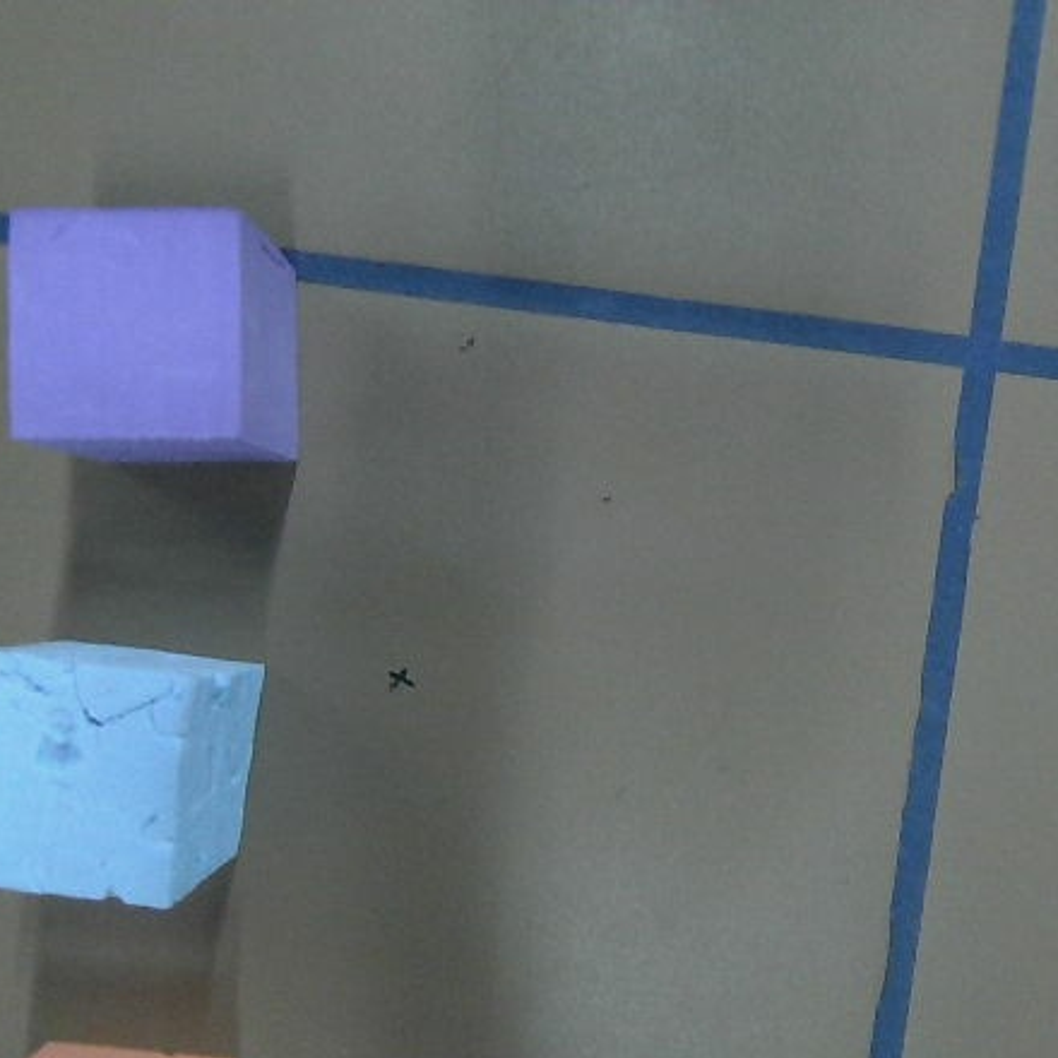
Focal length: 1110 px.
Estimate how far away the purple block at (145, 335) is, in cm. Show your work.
Physical span ≈ 7.6 cm
Opposite edges: (10, 335), (294, 335)
Span in pixels = 294 - 10 = 284 px
Depth = focal length · physical span / span in pixels = 1110 · 7.6 / 284 = 29.7 cm
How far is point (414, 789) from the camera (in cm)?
34.5
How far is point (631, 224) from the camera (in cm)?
34.2
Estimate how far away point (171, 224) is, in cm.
28.3
